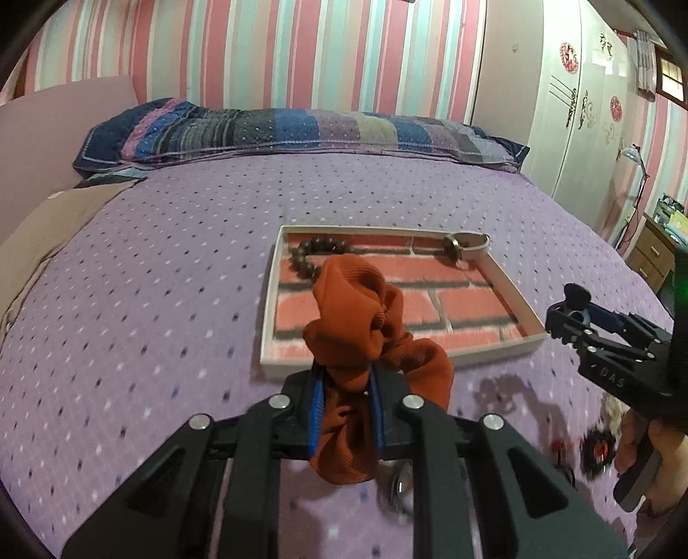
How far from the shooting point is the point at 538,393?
223mm

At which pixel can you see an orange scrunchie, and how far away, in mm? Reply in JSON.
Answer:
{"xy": [366, 318], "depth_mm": 85}

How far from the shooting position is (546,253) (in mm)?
490

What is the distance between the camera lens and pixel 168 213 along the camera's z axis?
471mm

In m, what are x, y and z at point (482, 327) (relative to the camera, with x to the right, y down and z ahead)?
(0.177, 0.057, 0.303)

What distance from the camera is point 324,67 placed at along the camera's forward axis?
1162 millimetres

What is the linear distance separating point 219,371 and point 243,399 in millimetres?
41

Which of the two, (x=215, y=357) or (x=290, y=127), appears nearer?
(x=215, y=357)

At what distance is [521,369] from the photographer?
0.826 ft

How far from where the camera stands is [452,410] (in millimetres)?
215

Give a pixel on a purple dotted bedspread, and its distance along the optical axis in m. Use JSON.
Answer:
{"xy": [172, 258], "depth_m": 0.356}

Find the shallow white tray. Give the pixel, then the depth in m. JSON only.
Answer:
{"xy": [269, 301], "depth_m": 0.266}

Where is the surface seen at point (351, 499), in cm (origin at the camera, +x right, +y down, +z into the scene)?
(0.5, 16.3, 14.9)

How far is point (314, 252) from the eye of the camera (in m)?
0.395

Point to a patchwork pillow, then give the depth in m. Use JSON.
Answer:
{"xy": [280, 129], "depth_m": 0.851}

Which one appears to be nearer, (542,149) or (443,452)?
(443,452)

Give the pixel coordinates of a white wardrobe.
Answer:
(572, 108)

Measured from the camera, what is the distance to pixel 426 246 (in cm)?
43.2

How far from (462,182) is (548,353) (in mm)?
702

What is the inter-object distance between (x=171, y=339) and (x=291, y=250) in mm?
217

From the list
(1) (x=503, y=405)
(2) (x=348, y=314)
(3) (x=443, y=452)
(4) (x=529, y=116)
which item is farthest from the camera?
(4) (x=529, y=116)

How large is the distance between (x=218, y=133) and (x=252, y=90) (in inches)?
26.04
